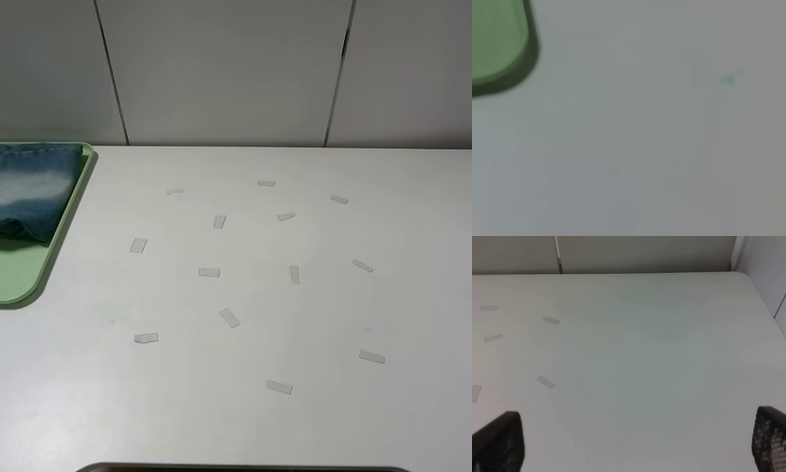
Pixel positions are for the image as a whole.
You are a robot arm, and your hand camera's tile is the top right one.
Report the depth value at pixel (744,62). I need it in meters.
About 0.354 m
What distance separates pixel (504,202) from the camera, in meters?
About 0.302 m
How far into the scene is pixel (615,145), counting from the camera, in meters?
About 0.323 m
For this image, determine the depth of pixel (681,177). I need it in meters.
About 0.318 m
